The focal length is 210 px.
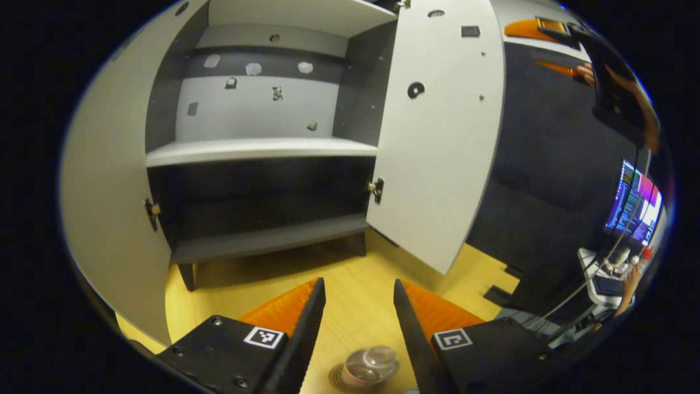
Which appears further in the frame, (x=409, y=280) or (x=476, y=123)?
(x=409, y=280)

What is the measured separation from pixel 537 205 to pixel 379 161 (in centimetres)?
88.1

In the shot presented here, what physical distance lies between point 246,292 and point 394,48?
680 mm

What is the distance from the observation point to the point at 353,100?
1.691 feet

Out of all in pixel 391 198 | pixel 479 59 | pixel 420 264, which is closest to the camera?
pixel 479 59

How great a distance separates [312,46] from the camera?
0.467 m

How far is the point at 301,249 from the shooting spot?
20.07 inches

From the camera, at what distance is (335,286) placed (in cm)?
40.3

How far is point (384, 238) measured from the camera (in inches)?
23.21

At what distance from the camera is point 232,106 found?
459 millimetres

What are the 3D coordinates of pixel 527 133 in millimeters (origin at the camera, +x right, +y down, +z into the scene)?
(937, -387, 746)

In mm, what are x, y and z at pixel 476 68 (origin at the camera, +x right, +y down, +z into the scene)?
(182, -217, 204)

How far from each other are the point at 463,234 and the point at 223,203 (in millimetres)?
547

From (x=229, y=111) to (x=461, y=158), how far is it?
0.577 m

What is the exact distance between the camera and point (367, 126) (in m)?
0.472

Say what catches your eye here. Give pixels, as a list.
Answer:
- lit monitor (635, 201)
- round coaster (338, 379)

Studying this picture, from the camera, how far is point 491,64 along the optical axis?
0.596 feet

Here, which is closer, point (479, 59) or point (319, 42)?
point (479, 59)
